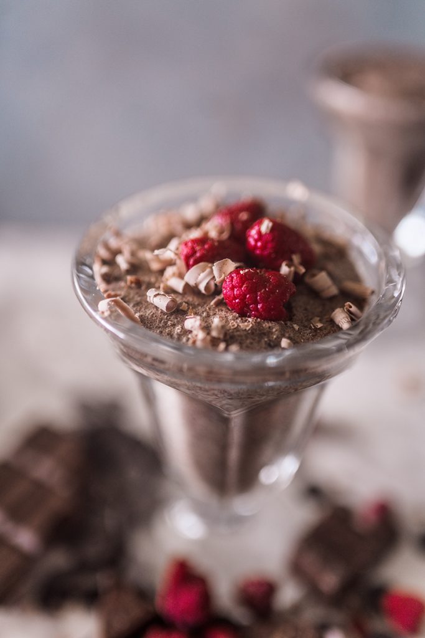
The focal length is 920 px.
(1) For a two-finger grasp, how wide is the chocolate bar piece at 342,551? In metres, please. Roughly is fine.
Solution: 0.02
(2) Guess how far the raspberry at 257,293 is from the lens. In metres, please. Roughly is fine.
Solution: 0.25
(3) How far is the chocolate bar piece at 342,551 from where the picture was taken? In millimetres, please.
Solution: 302
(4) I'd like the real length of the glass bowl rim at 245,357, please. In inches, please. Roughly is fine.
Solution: 3
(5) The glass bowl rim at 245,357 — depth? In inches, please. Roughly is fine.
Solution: 9
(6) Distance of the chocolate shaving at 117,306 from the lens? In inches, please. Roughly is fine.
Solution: 10
